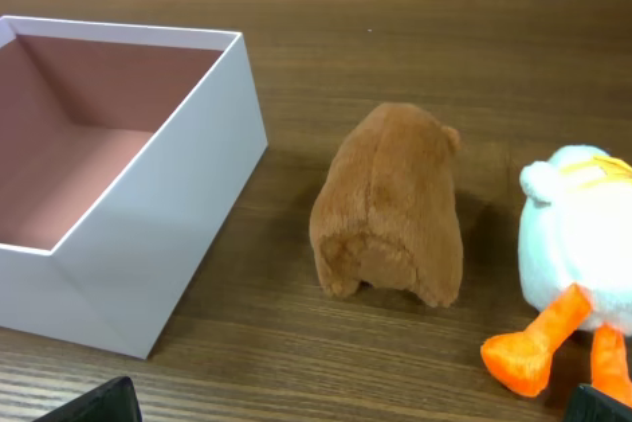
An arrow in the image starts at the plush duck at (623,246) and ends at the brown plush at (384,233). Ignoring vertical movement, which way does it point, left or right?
left

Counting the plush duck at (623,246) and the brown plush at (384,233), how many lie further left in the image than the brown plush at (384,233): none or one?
none

